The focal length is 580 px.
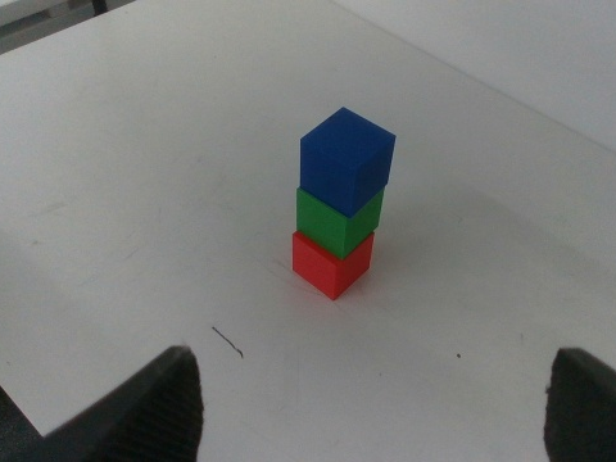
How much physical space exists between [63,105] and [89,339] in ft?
1.005

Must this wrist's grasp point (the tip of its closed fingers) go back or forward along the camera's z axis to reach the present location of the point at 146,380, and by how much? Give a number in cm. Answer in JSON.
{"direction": "back", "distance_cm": 1.9}

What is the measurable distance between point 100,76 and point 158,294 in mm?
327

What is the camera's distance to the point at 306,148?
0.407 meters

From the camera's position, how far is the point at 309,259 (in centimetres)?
48.2

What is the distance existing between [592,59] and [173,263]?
482 millimetres

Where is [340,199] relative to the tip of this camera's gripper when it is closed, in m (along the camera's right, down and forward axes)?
(0.010, -0.055, 0.298)

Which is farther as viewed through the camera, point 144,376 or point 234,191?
point 234,191

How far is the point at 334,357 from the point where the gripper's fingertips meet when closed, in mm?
350

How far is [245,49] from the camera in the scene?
2.441ft

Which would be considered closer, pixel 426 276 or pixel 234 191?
pixel 426 276

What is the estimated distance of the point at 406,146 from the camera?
2.082 feet

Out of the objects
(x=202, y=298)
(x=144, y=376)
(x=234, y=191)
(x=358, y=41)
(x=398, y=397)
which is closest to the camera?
(x=144, y=376)

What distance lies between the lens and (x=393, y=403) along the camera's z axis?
1.435ft

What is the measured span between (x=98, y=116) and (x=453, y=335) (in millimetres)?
440

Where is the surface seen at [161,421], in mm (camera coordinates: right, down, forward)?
(-24, 31, 96)

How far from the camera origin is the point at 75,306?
1.590 ft

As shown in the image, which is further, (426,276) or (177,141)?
(177,141)

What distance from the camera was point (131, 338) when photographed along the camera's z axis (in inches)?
18.40

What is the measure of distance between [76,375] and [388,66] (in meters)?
0.511

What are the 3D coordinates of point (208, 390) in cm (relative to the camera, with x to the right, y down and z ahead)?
(-7.4, 12.0, 44.0)

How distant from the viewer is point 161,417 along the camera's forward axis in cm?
9.6

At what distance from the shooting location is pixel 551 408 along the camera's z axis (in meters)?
0.115

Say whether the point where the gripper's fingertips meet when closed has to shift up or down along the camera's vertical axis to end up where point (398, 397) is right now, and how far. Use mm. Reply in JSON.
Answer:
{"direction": "down", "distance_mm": 95}

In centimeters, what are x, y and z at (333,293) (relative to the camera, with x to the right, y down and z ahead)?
(2.1, 5.3, 48.9)

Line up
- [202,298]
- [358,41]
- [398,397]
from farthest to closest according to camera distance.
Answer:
1. [358,41]
2. [202,298]
3. [398,397]

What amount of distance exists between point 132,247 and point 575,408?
1.548 feet
